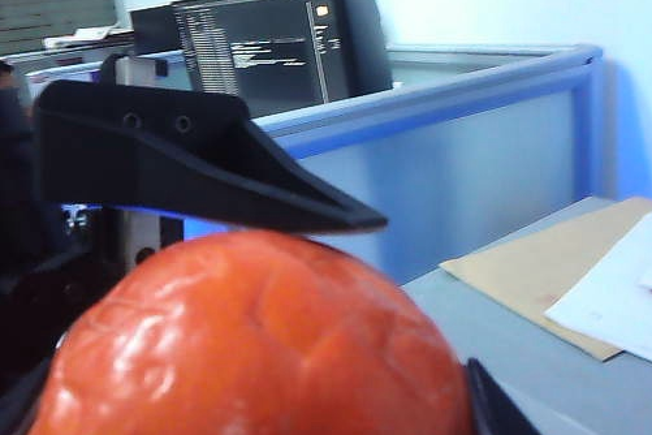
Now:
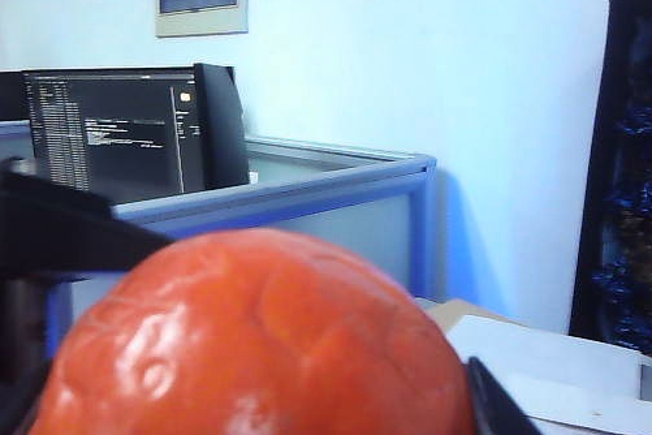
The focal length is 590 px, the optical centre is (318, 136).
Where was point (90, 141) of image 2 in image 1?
[237, 64]
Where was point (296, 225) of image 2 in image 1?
[446, 129]
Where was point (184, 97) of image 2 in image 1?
[321, 10]
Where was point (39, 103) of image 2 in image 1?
[189, 32]
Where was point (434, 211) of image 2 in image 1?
[600, 107]
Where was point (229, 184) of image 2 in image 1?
[374, 92]
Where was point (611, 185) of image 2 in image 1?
out of view
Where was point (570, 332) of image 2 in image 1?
out of view
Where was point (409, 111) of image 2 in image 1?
out of view
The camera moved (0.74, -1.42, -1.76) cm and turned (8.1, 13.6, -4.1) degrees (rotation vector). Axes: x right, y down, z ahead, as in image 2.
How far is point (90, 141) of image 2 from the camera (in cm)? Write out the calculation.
Same point in image 1: (237, 64)
Lens distortion: small
Without the rotation = (237, 64) rotated by (-8.1, -13.6, 4.1) degrees = (91, 135)
Shift in y = 135 - 141 = -6 px, too small to triangulate
Estimated depth ≈ 128.8 cm
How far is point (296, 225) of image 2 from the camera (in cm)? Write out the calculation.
Same point in image 1: (446, 129)
Lens distortion: small
Without the rotation = (446, 129) rotated by (-8.1, -13.6, 4.1) degrees = (302, 216)
Shift in y = 216 - 225 = -9 px, too small to triangulate
Estimated depth ≈ 73.0 cm
